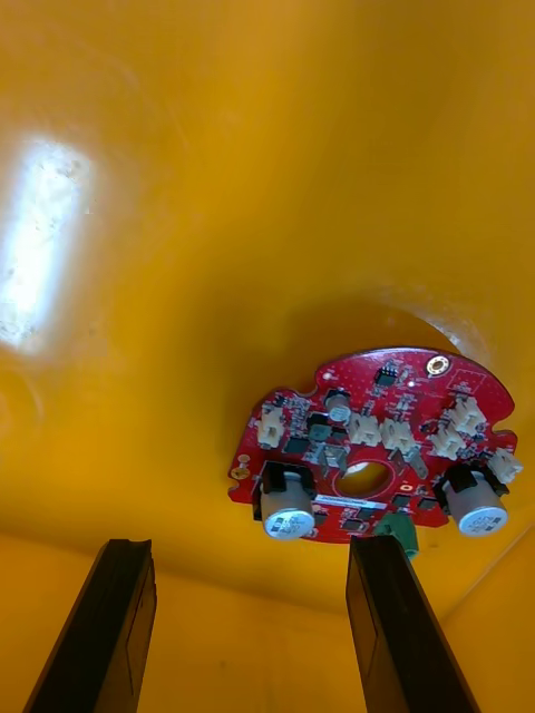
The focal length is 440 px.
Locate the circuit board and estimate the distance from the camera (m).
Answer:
(373,446), 0.128 m

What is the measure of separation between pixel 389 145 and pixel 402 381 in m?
0.064

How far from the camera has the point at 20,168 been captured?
0.343ft

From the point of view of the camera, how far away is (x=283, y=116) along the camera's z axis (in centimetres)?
10.6

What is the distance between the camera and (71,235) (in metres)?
0.112

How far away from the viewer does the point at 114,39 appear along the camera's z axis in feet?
0.314

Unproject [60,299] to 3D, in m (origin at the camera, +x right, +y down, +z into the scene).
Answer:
(-0.053, -0.013, 0.119)

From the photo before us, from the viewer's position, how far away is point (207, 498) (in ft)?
0.508

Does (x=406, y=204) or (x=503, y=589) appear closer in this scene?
(x=406, y=204)

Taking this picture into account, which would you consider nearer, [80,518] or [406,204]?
[406,204]

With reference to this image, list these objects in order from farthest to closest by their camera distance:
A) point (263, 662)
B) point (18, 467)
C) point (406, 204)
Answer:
1. point (263, 662)
2. point (18, 467)
3. point (406, 204)

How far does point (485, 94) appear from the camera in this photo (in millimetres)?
108

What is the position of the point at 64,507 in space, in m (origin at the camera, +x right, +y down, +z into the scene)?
(-0.066, 0.056, 0.149)

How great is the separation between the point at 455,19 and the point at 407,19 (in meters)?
0.012

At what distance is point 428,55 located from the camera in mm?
103

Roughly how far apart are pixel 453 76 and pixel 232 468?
0.408ft

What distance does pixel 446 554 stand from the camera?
0.183 m
